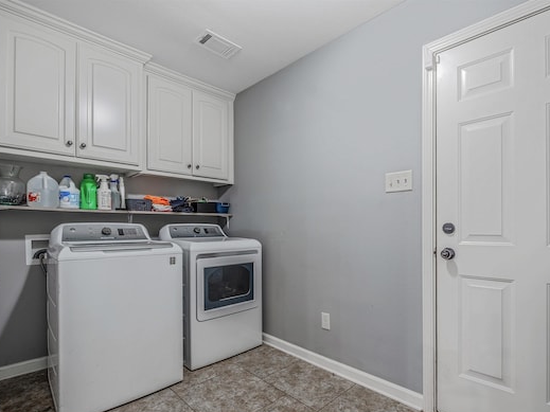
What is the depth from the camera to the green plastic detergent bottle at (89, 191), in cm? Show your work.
Edges: (88, 173), (88, 209)
True size across the line of sight ≈ 27.5 cm
Apparent size = 209 - 173 = 36 px
Focal length ≈ 280 px
Depth = focal length * true size / apparent size = 280 * 27.5 / 36 = 213.9 cm
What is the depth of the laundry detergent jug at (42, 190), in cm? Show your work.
Edges: (42, 171), (42, 208)
True size across the line of sight ≈ 25.4 cm
Apparent size = 208 - 171 = 37 px
Depth = focal length * true size / apparent size = 280 * 25.4 / 37 = 192.2 cm
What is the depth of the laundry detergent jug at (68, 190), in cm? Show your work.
Edges: (68, 175), (68, 208)
True size across the line of sight ≈ 23.5 cm
Apparent size = 208 - 175 = 33 px
Depth = focal length * true size / apparent size = 280 * 23.5 / 33 = 199.4 cm
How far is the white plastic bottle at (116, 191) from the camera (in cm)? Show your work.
Edges: (112, 174), (117, 209)
True size across the line of sight ≈ 28.9 cm
Apparent size = sqrt((117 - 112)^2 + (209 - 174)^2) = 35 px
Depth = focal length * true size / apparent size = 280 * 28.9 / 35 = 231.2 cm
